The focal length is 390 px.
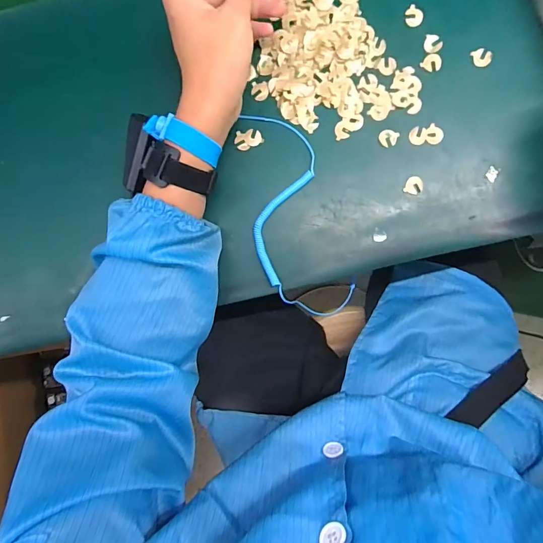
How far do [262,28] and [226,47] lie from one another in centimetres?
9.5

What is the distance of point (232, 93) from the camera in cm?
33.1

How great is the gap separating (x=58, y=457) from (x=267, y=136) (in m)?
0.339

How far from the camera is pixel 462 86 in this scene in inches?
15.48

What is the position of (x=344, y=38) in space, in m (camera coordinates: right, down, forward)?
(0.073, -0.235, 0.394)

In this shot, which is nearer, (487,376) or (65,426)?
(65,426)

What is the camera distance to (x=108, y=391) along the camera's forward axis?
31.8 centimetres

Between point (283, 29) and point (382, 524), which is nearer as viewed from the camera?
point (382, 524)

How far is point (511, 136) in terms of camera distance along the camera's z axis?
15.45 inches

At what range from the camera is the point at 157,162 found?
0.331 metres

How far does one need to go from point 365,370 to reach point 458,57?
36.5 centimetres

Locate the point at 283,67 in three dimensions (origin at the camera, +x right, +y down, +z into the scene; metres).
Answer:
(0.012, -0.208, 0.399)

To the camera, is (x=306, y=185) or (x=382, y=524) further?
(x=306, y=185)

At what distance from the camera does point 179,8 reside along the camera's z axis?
0.314 m

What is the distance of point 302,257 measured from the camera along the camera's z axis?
40.6 cm

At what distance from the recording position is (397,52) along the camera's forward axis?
15.61 inches

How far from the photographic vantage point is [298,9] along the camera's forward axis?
39.8 centimetres

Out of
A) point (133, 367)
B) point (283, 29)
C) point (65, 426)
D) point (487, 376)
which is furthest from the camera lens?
point (487, 376)

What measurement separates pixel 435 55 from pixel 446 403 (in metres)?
0.383

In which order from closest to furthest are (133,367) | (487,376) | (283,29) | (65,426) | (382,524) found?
(382,524), (65,426), (133,367), (283,29), (487,376)

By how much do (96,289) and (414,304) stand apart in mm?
414

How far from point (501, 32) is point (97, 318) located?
0.477 metres

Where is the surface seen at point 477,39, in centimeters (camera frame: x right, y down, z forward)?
(20.7, -23.3, 39.3)
